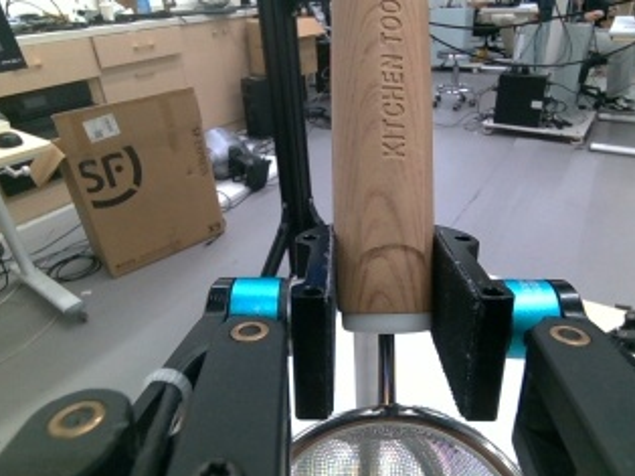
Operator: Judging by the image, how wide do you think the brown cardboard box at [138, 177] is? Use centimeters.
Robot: 52.8 centimeters
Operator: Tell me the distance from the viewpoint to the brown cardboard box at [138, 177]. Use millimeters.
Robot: 1698 millimeters
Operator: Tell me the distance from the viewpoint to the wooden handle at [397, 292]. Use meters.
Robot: 0.101 meters
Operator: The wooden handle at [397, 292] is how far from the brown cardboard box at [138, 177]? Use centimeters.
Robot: 180.4 centimeters
